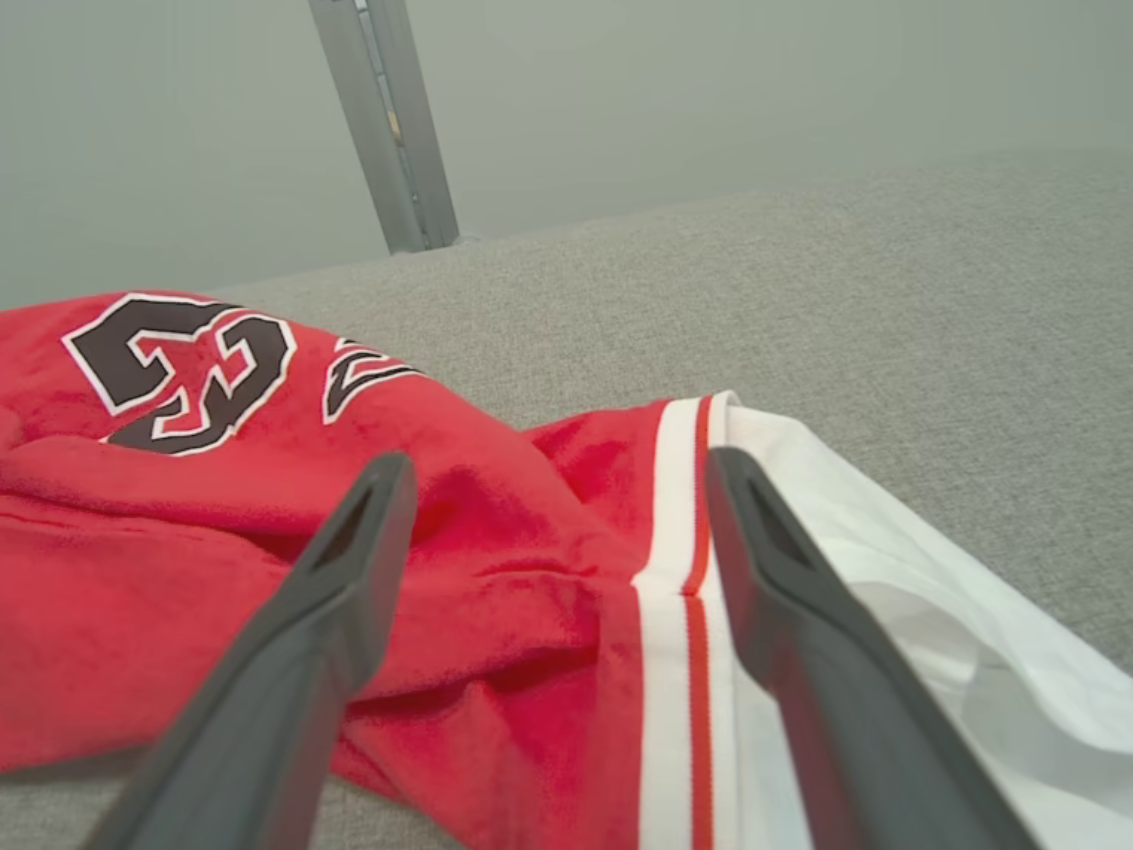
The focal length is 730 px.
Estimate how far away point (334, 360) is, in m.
0.229
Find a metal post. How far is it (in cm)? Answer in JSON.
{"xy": [371, 60], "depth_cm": 63.3}
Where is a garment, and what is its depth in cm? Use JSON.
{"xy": [27, 594], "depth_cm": 17.5}
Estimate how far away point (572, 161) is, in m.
0.699
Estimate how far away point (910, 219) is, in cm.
34.9
